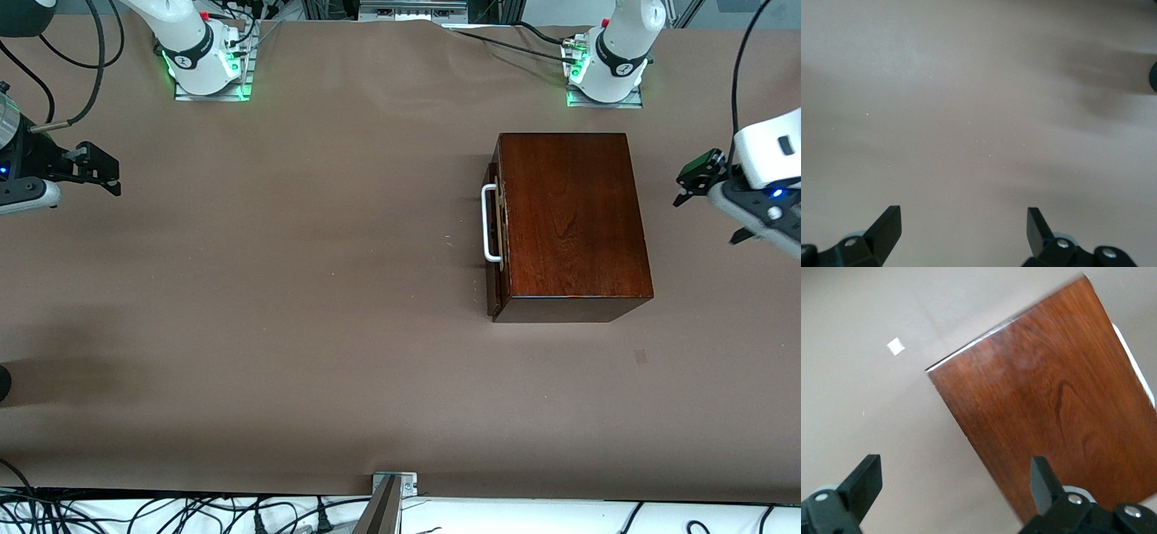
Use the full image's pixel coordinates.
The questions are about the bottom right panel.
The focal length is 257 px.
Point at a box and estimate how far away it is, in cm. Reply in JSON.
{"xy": [1067, 396], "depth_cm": 36.2}
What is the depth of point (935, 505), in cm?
59.9
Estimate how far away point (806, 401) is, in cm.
56.4
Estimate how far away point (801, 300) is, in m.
0.539
